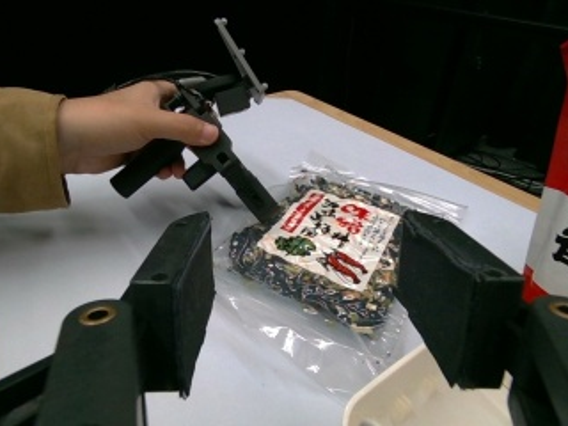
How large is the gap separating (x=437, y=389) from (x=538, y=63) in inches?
81.27

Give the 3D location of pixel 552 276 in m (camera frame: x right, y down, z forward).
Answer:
(0.167, 0.039, 0.243)

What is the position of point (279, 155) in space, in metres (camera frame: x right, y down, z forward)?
(-0.006, -0.078, 0.520)

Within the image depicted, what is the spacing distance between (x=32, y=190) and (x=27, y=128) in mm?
48

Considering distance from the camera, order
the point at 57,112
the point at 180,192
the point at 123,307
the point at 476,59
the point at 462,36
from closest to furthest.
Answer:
the point at 123,307 < the point at 57,112 < the point at 180,192 < the point at 462,36 < the point at 476,59

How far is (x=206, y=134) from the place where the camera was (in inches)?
12.22

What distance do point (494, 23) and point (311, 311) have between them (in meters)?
1.122

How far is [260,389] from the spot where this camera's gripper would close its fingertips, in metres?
0.177

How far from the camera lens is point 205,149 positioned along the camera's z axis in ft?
1.063

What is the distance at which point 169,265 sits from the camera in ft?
0.244

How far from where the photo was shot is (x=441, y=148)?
1.774 m

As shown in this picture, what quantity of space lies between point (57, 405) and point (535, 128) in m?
2.324

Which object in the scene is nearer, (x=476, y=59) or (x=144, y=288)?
(x=144, y=288)

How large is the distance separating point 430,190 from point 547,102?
1819 millimetres

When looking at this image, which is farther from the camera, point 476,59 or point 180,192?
point 476,59

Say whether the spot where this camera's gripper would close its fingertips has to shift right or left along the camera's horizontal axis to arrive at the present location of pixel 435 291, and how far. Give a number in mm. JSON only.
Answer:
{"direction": "right", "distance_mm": 27}

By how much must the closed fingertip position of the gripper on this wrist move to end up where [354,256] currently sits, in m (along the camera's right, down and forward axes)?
(0.056, 0.029, 0.227)

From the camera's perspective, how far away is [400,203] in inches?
16.45

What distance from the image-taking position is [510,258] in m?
0.372

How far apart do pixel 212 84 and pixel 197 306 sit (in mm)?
290

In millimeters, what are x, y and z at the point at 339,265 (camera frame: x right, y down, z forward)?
(47, 44, 328)

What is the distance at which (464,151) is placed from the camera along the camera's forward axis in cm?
204.1

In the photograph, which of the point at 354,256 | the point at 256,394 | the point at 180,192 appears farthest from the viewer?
the point at 180,192

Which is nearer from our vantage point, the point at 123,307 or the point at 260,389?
the point at 123,307

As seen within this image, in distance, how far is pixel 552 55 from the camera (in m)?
1.756

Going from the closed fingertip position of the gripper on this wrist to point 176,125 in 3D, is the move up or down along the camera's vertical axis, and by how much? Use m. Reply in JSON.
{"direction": "up", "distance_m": 0.079}

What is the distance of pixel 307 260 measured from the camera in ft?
1.085
